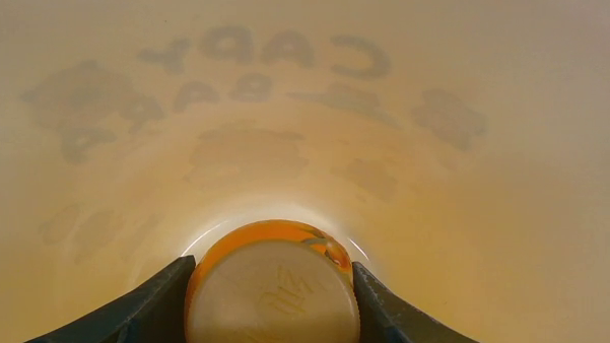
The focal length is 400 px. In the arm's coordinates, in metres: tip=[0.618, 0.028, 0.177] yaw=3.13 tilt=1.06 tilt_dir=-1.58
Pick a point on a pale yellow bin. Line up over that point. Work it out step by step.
Pale yellow bin: pixel (410, 107)
Going straight down, the gripper lands at: (269, 267)
Offset right in the picture ≈ 0.050 m
Offset up in the picture ≈ 0.055 m
Picture right, in the arm's axes = (cos(yaw), sin(yaw)) = (cos(3.13), sin(3.13)) = (-1.000, 0.012)
Picture up, in the arm's axes = (-sin(yaw), cos(yaw)) = (-0.012, -1.000)
Move = offset right · picture right + offset up · picture up = 0.050 · (-1.000, 0.012) + 0.055 · (-0.012, -1.000) = (-0.051, -0.054) m
Target = tip + move = (0.618, 0.028) + (-0.051, -0.054) = (0.567, -0.026) m
Length of the move = √((-0.051)² + (-0.054)²) = 0.074 m
Lined up before moving (within 0.02 m)? 0.074 ≥ 0.02, so no
